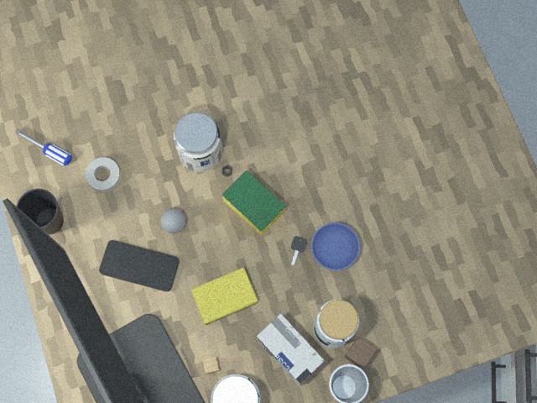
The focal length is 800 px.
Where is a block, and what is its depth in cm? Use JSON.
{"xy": [360, 353], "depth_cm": 144.1}
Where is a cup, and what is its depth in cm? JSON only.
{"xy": [348, 384], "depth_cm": 146.1}
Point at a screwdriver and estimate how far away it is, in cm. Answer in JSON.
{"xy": [49, 149], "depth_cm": 156.1}
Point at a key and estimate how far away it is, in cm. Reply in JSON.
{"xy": [298, 246], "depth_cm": 153.2}
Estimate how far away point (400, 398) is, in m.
2.098
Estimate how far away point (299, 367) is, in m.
1.403
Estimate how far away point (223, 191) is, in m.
1.565
